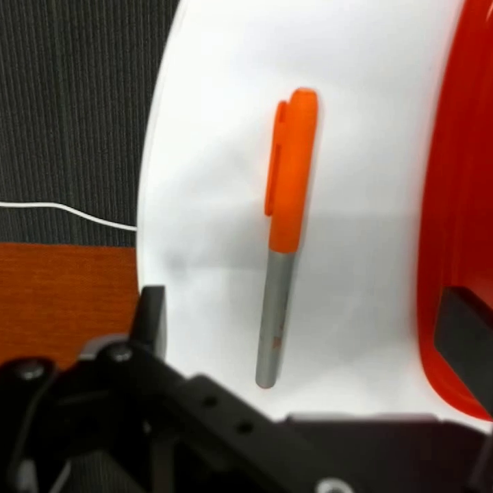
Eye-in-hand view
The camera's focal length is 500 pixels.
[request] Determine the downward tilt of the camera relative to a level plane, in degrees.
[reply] 64
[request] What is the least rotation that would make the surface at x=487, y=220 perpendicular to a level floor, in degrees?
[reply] 86
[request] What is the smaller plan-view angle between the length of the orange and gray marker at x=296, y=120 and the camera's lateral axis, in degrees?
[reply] 86
